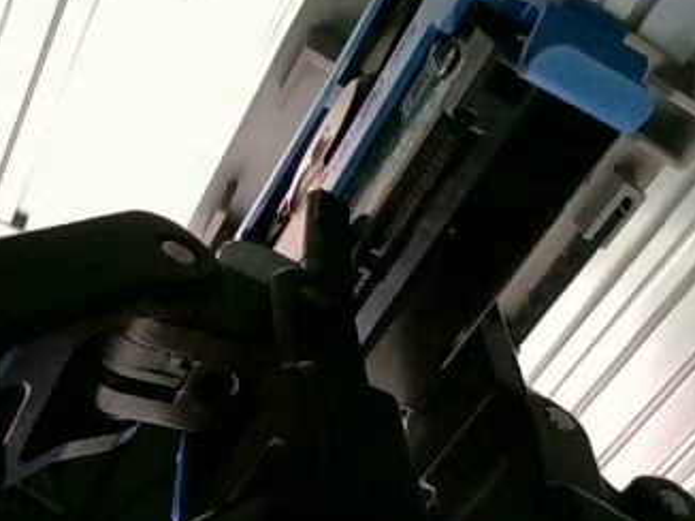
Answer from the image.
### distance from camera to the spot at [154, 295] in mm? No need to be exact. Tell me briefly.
Its depth is about 102 mm.

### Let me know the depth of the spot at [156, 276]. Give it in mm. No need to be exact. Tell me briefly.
That's 103 mm.

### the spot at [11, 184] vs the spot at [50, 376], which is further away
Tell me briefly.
The spot at [11, 184] lies farther out.

